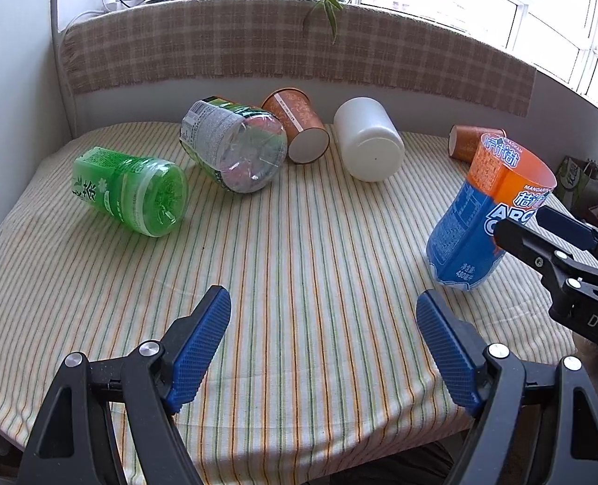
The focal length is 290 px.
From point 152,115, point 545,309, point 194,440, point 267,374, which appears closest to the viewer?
point 194,440

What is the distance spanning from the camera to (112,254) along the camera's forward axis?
0.21 metres

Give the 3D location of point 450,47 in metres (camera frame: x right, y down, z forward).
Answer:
(0.248, -0.321, 0.347)

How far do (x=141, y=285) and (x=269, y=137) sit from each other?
0.552 ft

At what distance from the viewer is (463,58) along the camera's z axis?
0.36 m

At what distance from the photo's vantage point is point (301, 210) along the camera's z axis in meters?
0.27

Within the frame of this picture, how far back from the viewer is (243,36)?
0.33 metres

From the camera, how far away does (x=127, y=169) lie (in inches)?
7.76

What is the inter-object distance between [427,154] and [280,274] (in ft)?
0.98

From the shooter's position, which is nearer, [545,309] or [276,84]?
[545,309]

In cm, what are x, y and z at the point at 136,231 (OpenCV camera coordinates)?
(-14.9, -0.7, 23.3)

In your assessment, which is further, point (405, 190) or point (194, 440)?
point (405, 190)

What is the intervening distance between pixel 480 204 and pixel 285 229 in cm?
16.0

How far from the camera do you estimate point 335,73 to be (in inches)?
15.16

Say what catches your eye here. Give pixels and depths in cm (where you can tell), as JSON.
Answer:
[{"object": "white cup", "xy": [369, 140], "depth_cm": 27.0}, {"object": "clear bottle cup", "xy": [236, 145]}, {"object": "green bottle cup", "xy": [133, 191], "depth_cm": 19.0}, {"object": "brown paper cup", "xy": [297, 126], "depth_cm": 28.9}]

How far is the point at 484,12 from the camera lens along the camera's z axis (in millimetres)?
794

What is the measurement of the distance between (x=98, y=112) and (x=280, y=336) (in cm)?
48.4

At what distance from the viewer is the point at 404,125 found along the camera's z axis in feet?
1.51
